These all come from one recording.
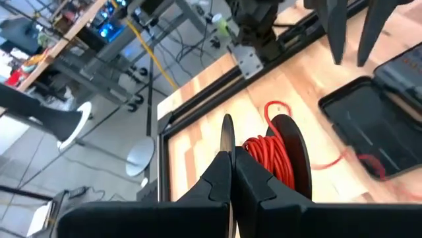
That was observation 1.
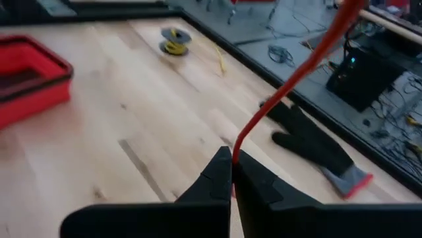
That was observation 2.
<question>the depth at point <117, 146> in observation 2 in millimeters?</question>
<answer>279</answer>
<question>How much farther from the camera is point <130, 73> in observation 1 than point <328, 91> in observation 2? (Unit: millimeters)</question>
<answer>439</answer>
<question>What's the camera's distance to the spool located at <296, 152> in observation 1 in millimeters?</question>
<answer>109</answer>
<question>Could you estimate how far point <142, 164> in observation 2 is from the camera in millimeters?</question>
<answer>271</answer>
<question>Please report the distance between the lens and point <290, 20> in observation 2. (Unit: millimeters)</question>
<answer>3788</answer>
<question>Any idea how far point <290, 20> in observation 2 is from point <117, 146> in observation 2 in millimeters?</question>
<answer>4227</answer>
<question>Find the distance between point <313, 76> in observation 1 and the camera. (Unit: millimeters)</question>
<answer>432</answer>
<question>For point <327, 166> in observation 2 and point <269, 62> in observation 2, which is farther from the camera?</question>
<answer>point <269, 62> in observation 2</answer>
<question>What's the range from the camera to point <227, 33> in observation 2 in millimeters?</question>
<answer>2636</answer>
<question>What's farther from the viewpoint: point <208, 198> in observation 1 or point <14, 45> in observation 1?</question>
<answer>point <14, 45> in observation 1</answer>
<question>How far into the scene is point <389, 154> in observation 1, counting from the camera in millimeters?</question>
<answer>294</answer>
